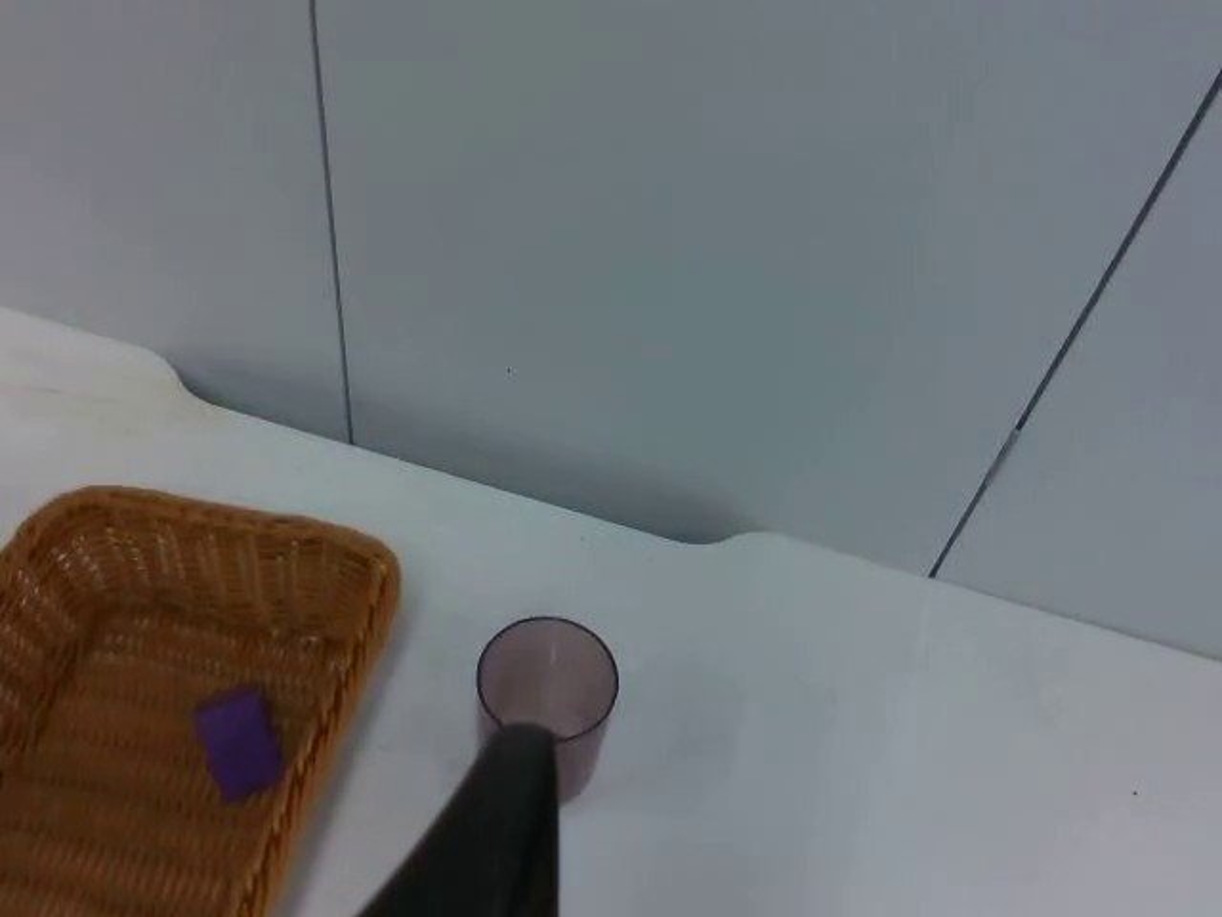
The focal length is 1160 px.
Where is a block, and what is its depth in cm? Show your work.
Pixel: (239, 742)
Edges: (223, 692), (255, 792)
Size in pixels = sqrt((255 - 223)**2 + (792 - 692)**2) = 105 px
Actual size ~ 5.4 cm
Distance = focal length * actual size / size in pixels = 1160 * 5.4 / 105 = 59.7 cm
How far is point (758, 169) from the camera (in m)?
0.566
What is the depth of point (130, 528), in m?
0.652
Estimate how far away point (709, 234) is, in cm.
60.3
